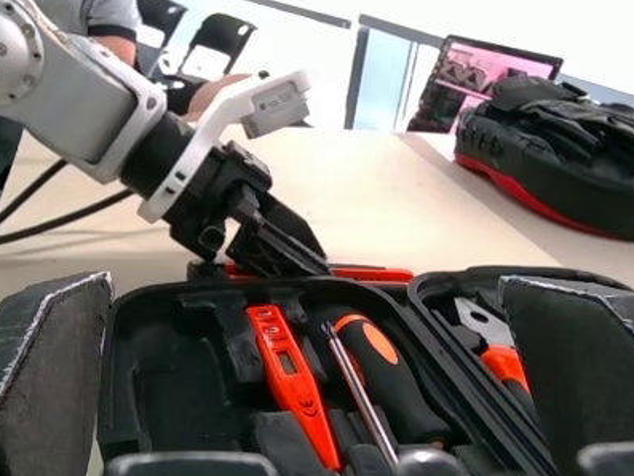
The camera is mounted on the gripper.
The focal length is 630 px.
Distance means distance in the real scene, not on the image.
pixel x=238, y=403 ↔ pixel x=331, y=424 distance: 4.3 cm
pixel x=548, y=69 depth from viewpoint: 97.8 cm
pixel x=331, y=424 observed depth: 24.1 cm
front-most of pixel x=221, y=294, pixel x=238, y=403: pixel x=238, y=403
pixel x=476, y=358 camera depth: 28.0 cm
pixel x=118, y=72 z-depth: 30.8 cm
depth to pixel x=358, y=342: 28.3 cm
